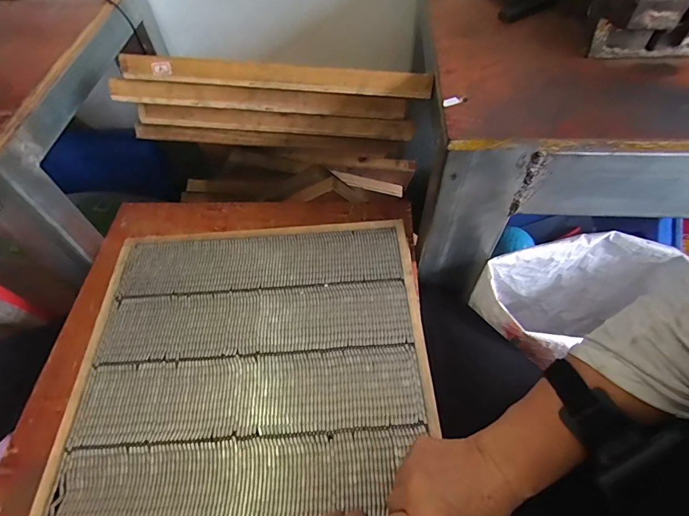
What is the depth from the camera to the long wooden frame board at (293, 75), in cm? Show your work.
Opposite edges: (120, 66), (432, 87)
Physical size across the line of sight: about 40.5 cm
Size in pixels = sqrt((432 - 120)^2 + (87 - 66)^2) = 313 px
Focal length: about 380 px
Distance = focal length * physical size / size in pixels = 380 * 40.5 / 313 = 49.2 cm
